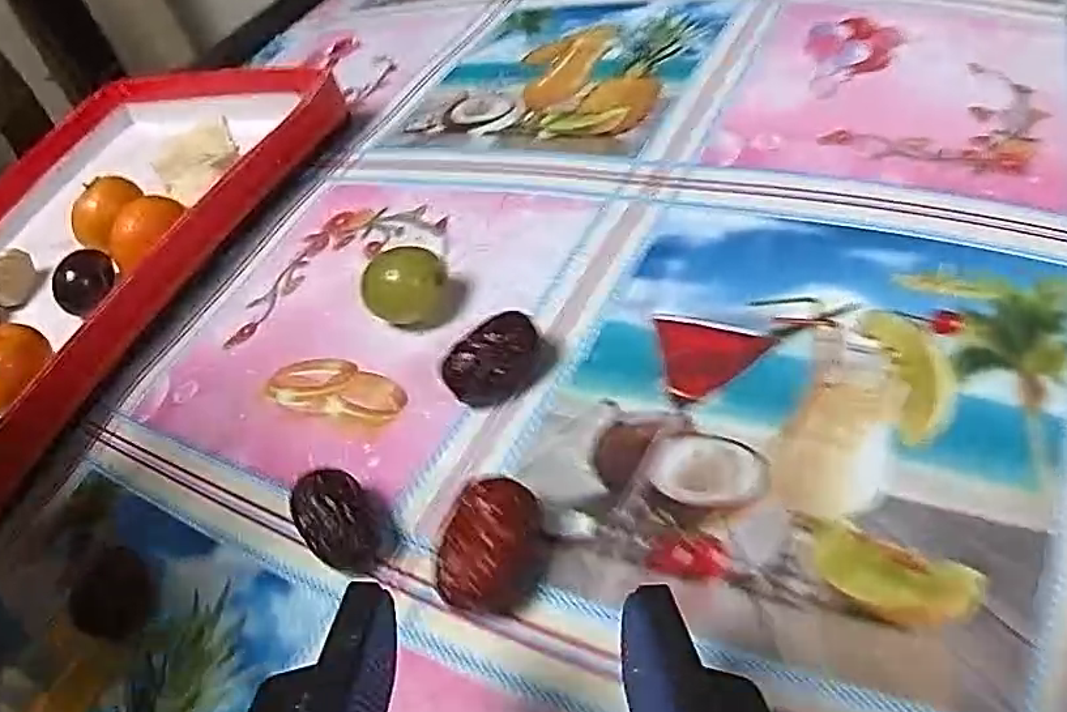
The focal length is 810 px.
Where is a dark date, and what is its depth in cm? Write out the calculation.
Position in the image: (493, 541)
Opposite edges: (481, 610), (503, 477)
Apparent span = sqrt((503 - 481)**2 + (610 - 477)**2) = 135 px
Real span ~ 2.8 cm
Distance = focal length * real span / apparent span = 810 * 2.8 / 135 = 16.8 cm
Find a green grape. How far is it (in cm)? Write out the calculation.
Position in the image: (405, 282)
Opposite edges: (404, 246), (404, 327)
Apparent span = 327 - 246 = 81 px
Real span ~ 2.4 cm
Distance = focal length * real span / apparent span = 810 * 2.4 / 81 = 24.0 cm
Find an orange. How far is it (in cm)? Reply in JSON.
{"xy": [137, 229], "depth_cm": 28.0}
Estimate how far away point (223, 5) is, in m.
1.894
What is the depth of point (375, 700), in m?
0.106
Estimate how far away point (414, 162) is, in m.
0.308
